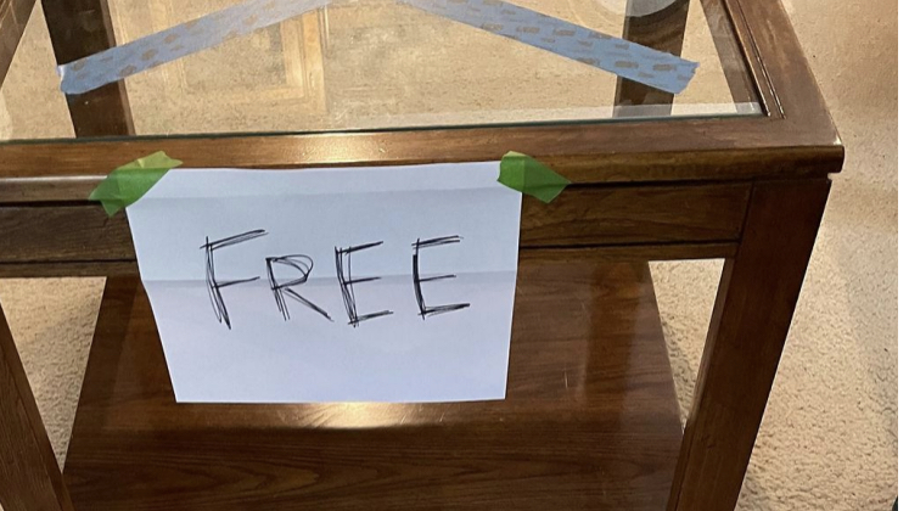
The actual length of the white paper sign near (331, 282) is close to 28 cm.
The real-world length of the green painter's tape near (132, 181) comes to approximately 7 cm.
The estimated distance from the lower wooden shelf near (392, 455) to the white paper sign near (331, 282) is 35 cm.
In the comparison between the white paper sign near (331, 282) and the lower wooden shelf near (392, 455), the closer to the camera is the white paper sign.
